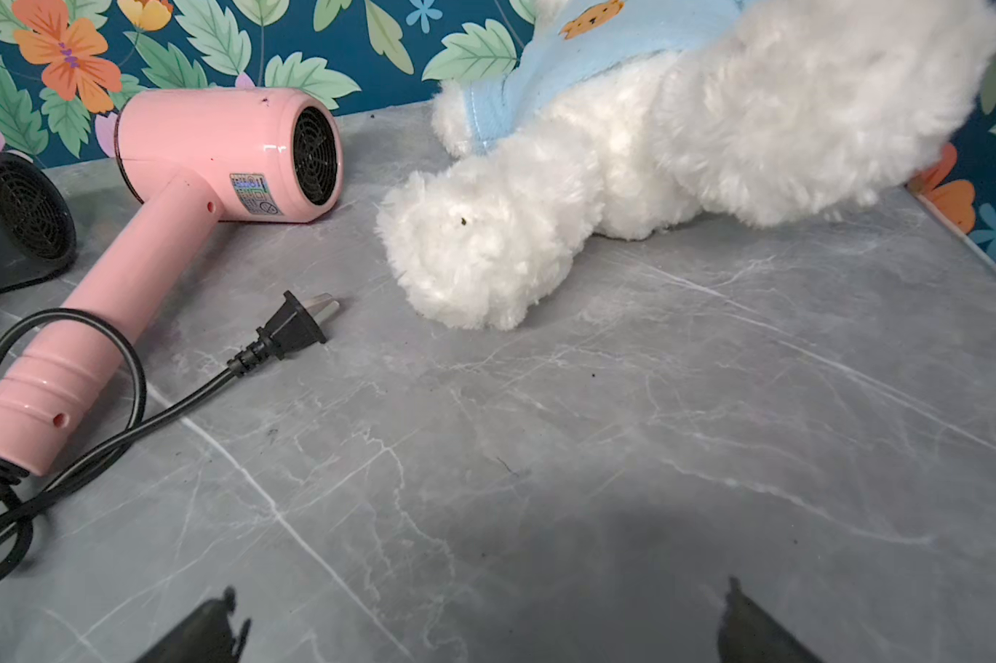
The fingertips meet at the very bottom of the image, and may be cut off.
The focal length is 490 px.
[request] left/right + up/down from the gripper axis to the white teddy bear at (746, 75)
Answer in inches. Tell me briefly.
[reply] Go 3.5in right and 3.6in up.
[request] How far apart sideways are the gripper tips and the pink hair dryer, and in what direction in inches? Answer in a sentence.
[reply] To be in line with the pink hair dryer, the fingertips should slide 5.3in left.
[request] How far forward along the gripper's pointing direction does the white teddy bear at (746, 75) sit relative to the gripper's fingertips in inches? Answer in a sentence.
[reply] In the pointing direction, the distance still to close between the jaws and the white teddy bear is 4.4in.
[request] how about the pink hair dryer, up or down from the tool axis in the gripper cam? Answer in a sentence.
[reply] Pointing the TCP at the pink hair dryer means moving it in the image up.
